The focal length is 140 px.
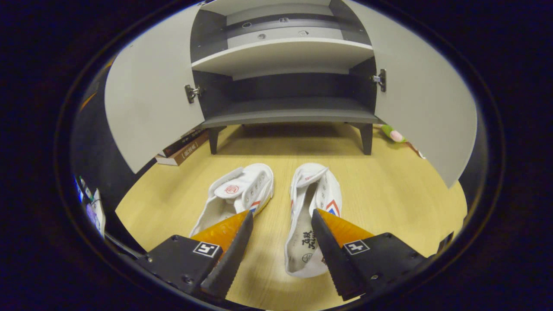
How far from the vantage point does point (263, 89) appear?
50.1 cm

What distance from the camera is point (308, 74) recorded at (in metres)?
0.429

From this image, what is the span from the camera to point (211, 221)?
0.566ft

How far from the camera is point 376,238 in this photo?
6.4 cm

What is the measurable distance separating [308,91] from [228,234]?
559 millimetres

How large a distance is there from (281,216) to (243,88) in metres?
0.555

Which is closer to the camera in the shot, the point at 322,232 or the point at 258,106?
the point at 322,232

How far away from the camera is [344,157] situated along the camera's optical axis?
0.335m

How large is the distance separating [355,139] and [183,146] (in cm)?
60.3

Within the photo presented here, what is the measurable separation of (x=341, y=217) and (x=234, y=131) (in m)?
0.509

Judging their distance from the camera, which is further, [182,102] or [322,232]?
[182,102]

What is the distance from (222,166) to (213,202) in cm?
20.1

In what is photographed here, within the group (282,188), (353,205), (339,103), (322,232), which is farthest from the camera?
(339,103)

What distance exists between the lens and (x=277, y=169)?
1.064ft

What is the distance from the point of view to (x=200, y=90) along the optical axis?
0.308m

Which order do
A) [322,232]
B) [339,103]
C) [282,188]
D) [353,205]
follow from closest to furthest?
[322,232] < [353,205] < [282,188] < [339,103]

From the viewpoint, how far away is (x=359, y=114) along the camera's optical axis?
26.5 centimetres

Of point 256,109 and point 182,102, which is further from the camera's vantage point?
point 256,109

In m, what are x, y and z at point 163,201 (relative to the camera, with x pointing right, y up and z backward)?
(-0.301, -0.126, -0.256)

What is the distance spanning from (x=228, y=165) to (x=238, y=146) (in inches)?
4.24

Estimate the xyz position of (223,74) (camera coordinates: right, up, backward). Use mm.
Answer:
(-202, 361, -395)

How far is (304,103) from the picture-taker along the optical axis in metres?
0.382

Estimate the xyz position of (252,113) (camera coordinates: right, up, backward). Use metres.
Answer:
(-0.061, 0.130, -0.330)
